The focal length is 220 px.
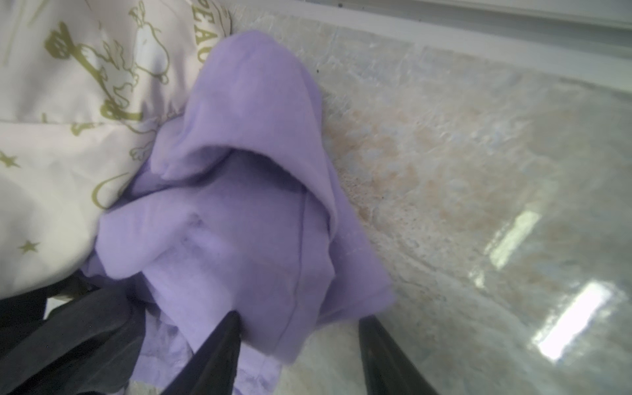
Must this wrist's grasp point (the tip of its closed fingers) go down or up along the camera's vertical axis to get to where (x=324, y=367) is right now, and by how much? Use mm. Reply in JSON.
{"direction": "down", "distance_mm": 29}

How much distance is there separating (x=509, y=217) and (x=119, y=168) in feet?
0.522

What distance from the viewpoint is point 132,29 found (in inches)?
4.11

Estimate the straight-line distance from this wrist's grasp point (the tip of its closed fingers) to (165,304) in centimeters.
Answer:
8.9

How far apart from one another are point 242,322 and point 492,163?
0.112 metres

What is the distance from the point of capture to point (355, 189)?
0.336 feet

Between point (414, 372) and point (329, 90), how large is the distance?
10.9 cm

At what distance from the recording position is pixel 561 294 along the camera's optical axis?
0.230 feet

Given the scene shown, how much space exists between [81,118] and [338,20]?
0.401 ft

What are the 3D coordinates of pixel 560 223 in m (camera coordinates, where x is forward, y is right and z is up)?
(0.070, 0.083, -0.008)

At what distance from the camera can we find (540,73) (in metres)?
0.075

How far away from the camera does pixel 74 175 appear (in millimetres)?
96

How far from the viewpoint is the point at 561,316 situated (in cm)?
7.0

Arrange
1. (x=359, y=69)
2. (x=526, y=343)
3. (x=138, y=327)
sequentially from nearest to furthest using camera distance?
(x=526, y=343) → (x=359, y=69) → (x=138, y=327)

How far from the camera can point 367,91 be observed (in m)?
0.101

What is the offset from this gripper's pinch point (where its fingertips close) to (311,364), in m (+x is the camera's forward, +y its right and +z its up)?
(0.020, 0.007, -0.030)

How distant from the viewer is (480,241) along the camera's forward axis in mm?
80

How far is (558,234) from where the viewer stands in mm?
70

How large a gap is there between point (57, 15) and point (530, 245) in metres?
0.191

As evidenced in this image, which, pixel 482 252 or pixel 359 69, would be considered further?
pixel 359 69

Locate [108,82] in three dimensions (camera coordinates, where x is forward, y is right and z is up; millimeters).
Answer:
(95, -83, 47)

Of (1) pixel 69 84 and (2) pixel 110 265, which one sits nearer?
(1) pixel 69 84

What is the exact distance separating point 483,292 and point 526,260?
1.7 cm

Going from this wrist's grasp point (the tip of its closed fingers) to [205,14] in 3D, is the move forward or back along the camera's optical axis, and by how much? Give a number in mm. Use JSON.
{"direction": "forward", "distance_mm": 27}

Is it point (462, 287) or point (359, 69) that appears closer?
point (462, 287)

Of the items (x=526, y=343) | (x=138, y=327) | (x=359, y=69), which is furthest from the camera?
(x=138, y=327)

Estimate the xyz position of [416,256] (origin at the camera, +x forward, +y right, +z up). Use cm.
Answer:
(9.0, 4.8, -2.3)
